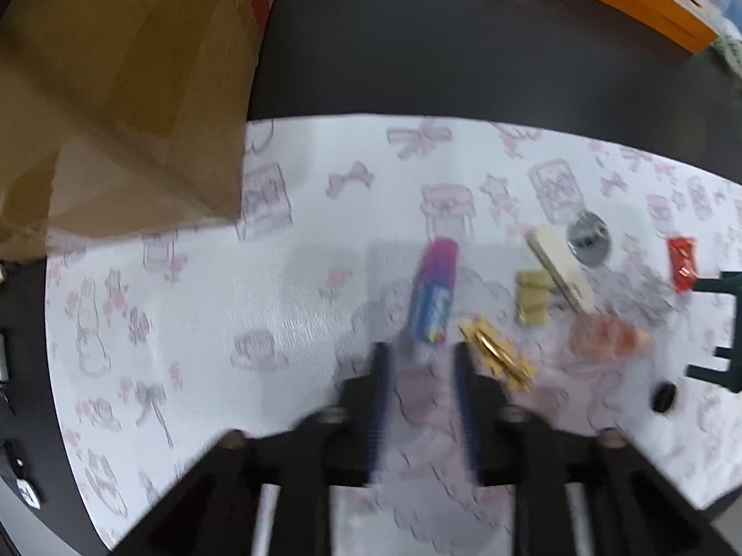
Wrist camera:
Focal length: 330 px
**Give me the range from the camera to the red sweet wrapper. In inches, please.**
8.1in

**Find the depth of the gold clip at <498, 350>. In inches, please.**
7.2in

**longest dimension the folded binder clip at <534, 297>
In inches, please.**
1.3in

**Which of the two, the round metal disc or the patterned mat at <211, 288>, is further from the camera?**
the round metal disc

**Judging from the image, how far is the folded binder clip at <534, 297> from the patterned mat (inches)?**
7.6in

